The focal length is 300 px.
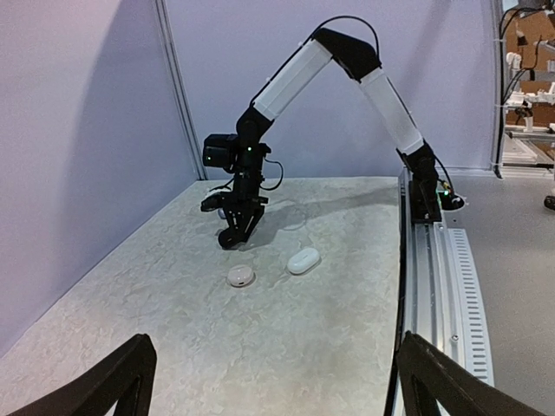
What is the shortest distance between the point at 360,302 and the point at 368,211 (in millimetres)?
282

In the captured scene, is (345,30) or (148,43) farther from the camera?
(148,43)

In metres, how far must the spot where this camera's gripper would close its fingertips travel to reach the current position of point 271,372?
0.312

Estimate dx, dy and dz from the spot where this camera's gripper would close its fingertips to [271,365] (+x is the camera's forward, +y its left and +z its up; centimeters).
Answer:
(27.0, 0.5, -16.8)

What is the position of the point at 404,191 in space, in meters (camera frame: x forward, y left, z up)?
(0.739, -0.346, 0.034)

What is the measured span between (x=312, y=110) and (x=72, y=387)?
2.888 ft

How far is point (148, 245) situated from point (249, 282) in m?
0.334

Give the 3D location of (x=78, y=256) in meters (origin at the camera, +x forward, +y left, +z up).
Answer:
(0.633, 0.501, -0.134)

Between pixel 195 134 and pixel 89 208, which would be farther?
pixel 195 134

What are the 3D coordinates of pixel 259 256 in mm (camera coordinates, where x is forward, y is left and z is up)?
(592, 31, -106)

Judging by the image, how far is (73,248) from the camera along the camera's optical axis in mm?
620

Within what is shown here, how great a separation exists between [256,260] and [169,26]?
85.7 cm

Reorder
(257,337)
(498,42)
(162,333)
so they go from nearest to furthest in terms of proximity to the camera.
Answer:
1. (257,337)
2. (162,333)
3. (498,42)

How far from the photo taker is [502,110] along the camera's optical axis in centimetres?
62.6

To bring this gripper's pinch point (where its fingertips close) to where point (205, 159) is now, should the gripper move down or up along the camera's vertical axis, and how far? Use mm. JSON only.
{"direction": "up", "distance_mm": 145}

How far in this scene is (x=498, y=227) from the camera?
1.644 ft

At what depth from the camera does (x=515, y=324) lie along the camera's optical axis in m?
0.306

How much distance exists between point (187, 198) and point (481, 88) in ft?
3.109

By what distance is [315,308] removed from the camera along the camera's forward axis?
1.453 feet

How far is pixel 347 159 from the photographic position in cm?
88.8

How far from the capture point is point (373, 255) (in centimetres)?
52.9

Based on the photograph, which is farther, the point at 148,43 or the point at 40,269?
the point at 148,43

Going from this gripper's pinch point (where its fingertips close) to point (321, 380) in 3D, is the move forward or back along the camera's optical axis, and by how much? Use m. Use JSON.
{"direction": "forward", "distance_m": 0.235}

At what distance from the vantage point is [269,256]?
23.08 inches

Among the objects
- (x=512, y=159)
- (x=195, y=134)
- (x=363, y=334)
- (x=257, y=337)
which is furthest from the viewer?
(x=195, y=134)

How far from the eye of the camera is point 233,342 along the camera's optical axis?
0.407 m

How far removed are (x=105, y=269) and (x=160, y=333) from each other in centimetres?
30.9
